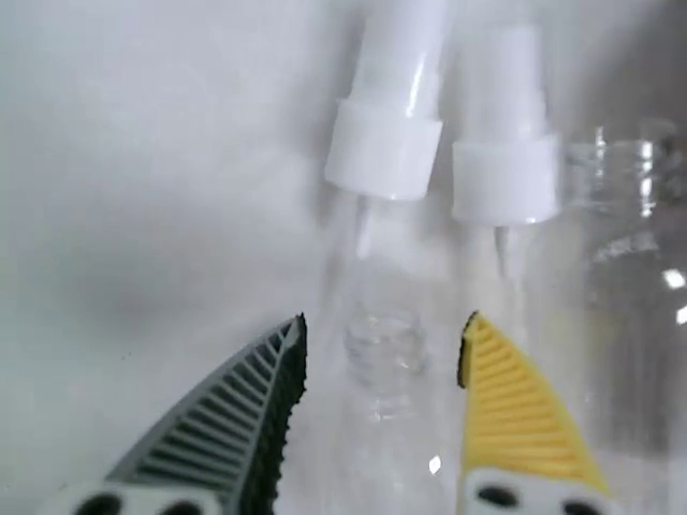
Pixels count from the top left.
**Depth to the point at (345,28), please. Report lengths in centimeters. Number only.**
11.4

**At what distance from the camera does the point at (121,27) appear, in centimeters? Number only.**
11.7

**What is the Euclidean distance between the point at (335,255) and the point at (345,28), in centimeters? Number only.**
5.8

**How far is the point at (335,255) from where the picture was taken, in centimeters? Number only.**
13.8

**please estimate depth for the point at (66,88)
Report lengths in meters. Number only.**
0.123

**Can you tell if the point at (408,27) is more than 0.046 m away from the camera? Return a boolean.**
true

